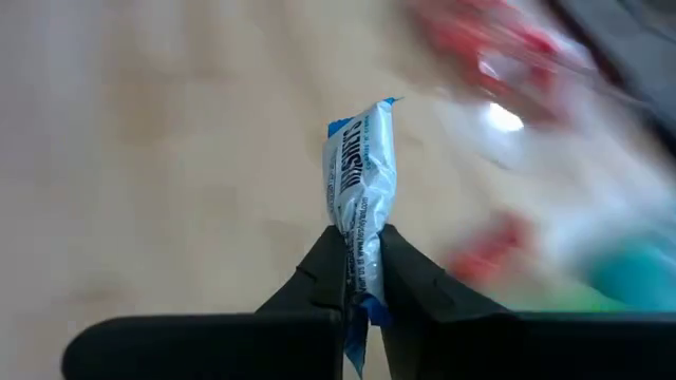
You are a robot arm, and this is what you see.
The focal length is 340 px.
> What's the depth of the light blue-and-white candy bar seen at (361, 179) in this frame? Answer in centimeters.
Somewhere near 9.7 cm.
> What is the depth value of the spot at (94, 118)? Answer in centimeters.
I'd estimate 23.0 cm.
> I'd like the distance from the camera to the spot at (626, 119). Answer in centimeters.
It's roughly 35.8 cm from the lens.
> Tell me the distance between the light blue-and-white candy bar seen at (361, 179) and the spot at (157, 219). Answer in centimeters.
roughly 16.4 cm
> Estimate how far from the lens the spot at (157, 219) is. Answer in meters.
0.210 m.
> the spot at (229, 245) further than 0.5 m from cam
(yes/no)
No.
